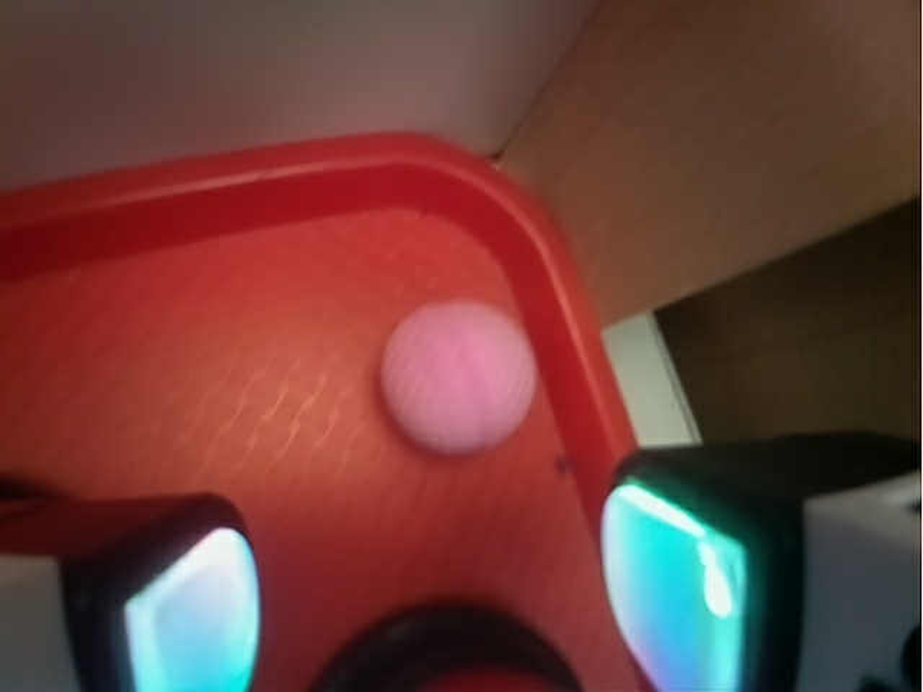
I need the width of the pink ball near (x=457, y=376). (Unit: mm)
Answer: The pink ball near (x=457, y=376): about 42 millimetres.
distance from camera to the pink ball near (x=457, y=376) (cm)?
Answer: 11.7 centimetres.
